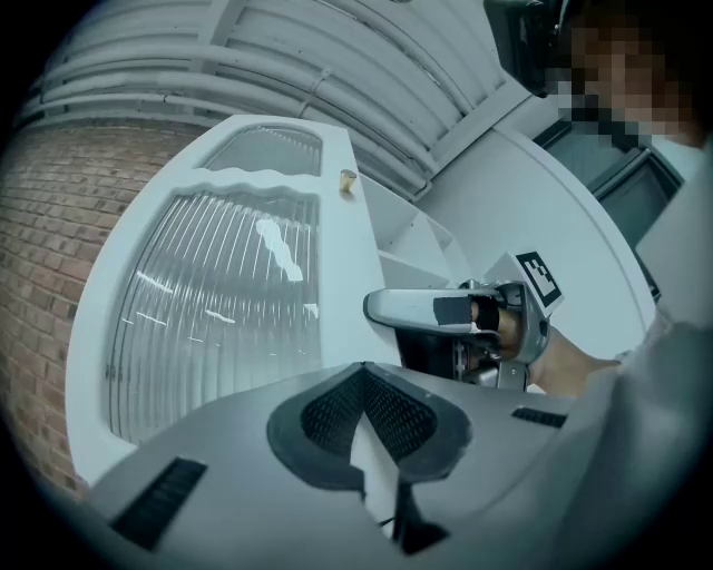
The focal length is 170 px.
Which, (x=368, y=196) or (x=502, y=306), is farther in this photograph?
(x=368, y=196)

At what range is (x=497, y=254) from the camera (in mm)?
870

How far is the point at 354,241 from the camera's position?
0.508ft

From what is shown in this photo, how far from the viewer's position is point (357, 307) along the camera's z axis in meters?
0.134

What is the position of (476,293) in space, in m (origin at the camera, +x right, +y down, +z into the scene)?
(0.086, 0.008, 0.108)

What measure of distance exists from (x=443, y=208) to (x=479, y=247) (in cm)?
46.9

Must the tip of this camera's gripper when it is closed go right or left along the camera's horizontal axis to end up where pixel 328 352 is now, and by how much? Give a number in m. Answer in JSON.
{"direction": "left", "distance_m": 0.031}

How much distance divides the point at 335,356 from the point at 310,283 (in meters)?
0.063

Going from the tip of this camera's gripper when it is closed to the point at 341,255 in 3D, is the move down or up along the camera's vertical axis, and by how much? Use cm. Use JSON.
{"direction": "up", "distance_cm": 7.7}

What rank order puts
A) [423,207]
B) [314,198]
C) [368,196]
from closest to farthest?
[314,198]
[368,196]
[423,207]

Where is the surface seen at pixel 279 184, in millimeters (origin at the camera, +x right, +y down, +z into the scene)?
(-84, -104, 153)

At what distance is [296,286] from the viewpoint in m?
0.135

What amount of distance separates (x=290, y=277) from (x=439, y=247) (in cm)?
54.8

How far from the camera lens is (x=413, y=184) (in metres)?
1.160

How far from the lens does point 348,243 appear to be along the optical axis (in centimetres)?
15.3

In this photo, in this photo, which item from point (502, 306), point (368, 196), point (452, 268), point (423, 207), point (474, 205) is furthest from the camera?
point (423, 207)

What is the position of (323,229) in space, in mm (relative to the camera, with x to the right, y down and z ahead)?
(-33, -49, 152)

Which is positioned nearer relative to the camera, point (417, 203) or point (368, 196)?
point (368, 196)

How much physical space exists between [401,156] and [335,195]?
1333 millimetres

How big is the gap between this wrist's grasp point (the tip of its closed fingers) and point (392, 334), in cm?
3.0

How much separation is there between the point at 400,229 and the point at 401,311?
2.114ft

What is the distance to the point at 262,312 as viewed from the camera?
0.403 ft

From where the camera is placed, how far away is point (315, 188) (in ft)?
0.554

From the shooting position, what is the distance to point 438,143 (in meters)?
1.163

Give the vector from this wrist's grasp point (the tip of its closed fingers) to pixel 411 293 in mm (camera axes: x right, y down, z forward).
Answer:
(29, -45, 4)

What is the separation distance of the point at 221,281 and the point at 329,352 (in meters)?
0.110

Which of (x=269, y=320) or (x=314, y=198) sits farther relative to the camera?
(x=314, y=198)
